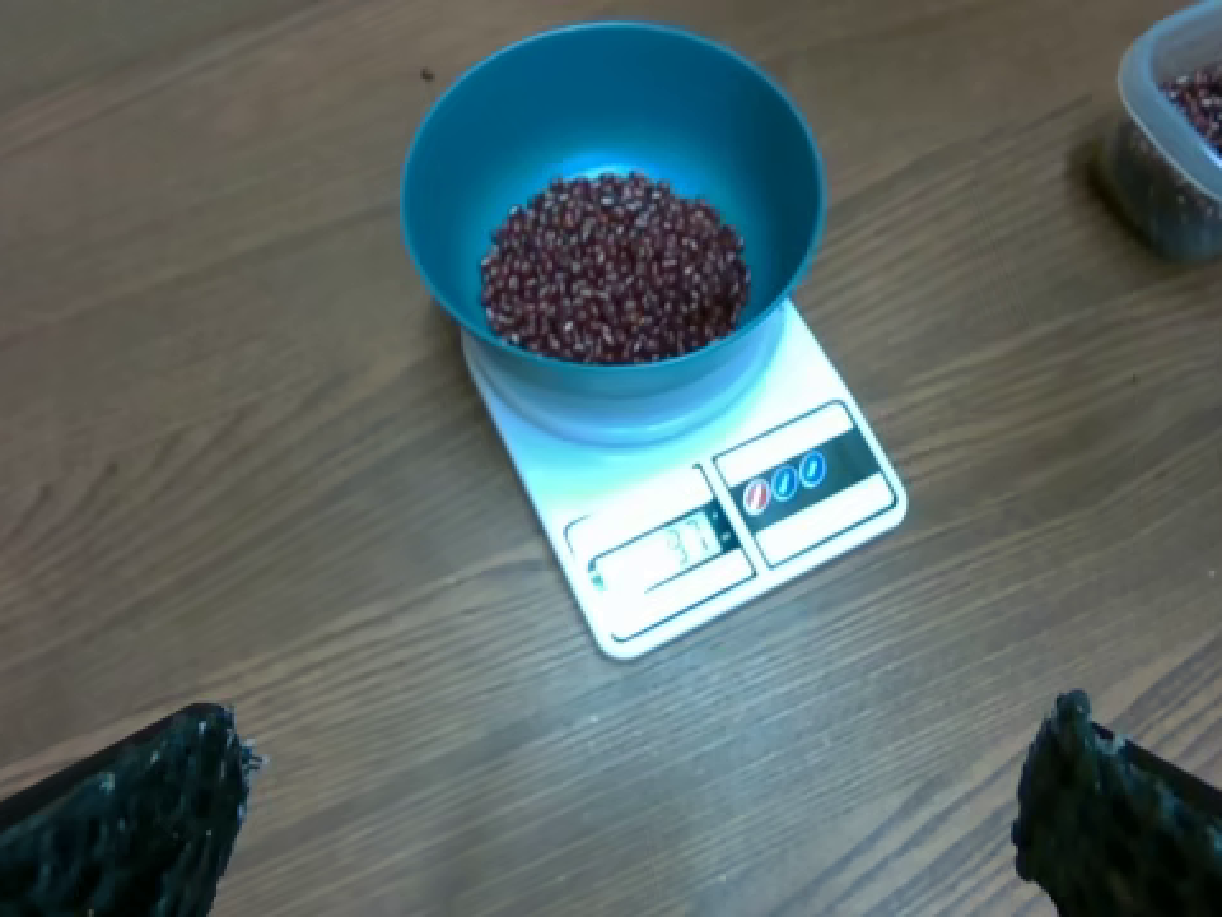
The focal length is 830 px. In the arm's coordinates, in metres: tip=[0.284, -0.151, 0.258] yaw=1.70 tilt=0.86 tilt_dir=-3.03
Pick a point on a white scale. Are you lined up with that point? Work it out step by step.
White scale: pixel (703, 487)
Where the gripper would land, going straight down: (631, 795)
Offset right in the picture ≈ 0.030 m
Offset up in the picture ≈ 0.126 m
Picture right, in the arm's axes = (cos(yaw), sin(yaw)) = (cos(1.70), sin(1.70)) = (-0.129, 0.992)
Picture up, in the arm's axes = (-sin(yaw), cos(yaw)) = (-0.992, -0.129)
Move = offset right × picture right + offset up × picture up = 0.030 × (-0.129, 0.992) + 0.126 × (-0.992, -0.129) = (-0.129, 0.014) m
Target = tip + move = (0.284, -0.151) + (-0.129, 0.014) = (0.155, -0.137) m
Length of the move = √((-0.129)² + 0.014²) = 0.130 m
Lined up (within 0.02 m)? 0.130 ≥ 0.02, so no
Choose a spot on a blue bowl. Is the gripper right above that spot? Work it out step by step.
Blue bowl: pixel (612, 98)
Where the gripper would land, going straight down: (631, 795)
Offset right in the picture ≈ -0.013 m
Offset up in the picture ≈ 0.294 m
Picture right, in the arm's axes = (cos(yaw), sin(yaw)) = (cos(1.70), sin(1.70)) = (-0.129, 0.992)
Picture up, in the arm's axes = (-sin(yaw), cos(yaw)) = (-0.992, -0.129)
Move = offset right × picture right + offset up × picture up = -0.013 × (-0.129, 0.992) + 0.294 × (-0.992, -0.129) = (-0.290, -0.051) m
Target = tip + move = (0.284, -0.151) + (-0.290, -0.051) = (-0.006, -0.202) m
Length of the move = √((-0.290)² + (-0.051)²) = 0.294 m
Lined up (within 0.02 m)? 0.294 ≥ 0.02, so no
